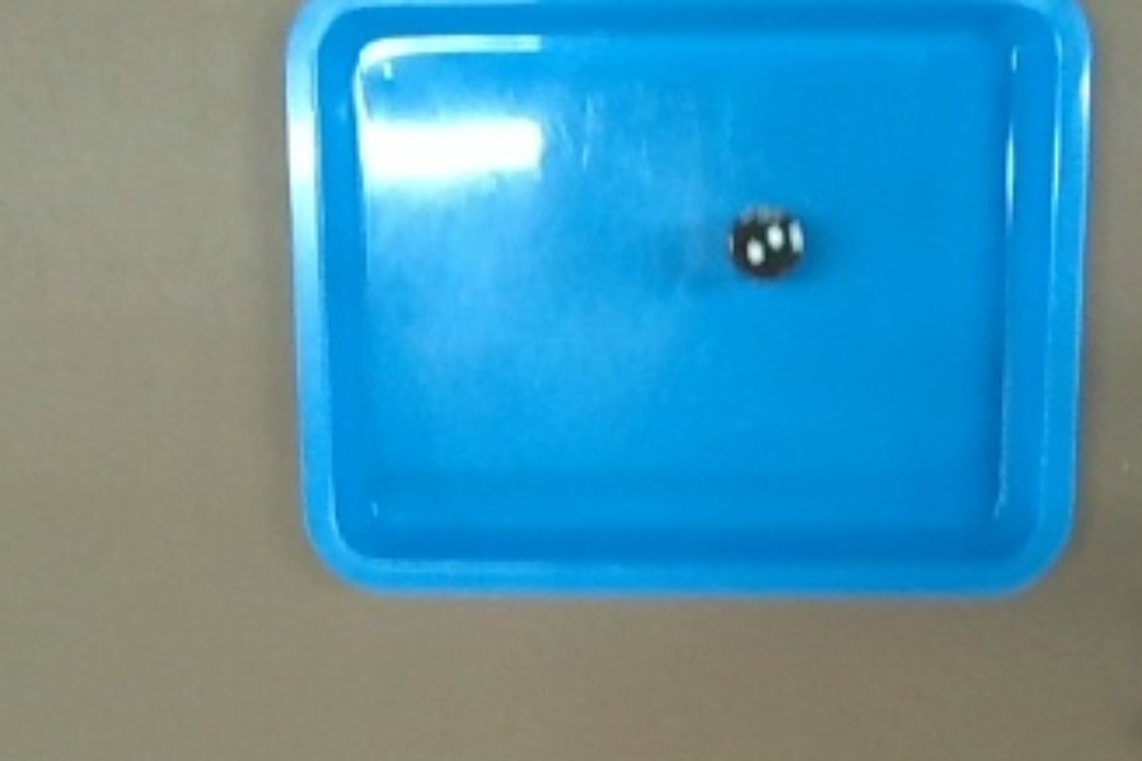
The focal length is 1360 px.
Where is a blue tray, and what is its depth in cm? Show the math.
Location: (340, 284)
Edges: (295, 281), (1080, 281)
Apparent size = 1080 - 295 = 785 px
Actual size ≈ 33.5 cm
Distance from the camera = focal length × actual size / apparent size = 1360 × 33.5 / 785 = 58.0 cm
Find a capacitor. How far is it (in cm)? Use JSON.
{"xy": [763, 239], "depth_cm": 54.7}
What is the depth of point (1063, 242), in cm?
56.8
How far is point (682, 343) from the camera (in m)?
0.61
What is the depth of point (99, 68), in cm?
59.3
